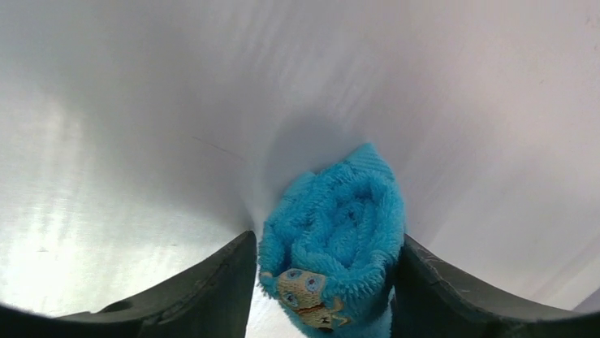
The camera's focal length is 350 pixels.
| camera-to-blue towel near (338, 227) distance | 130 mm. |
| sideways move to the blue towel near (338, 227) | Right by 6 mm. |
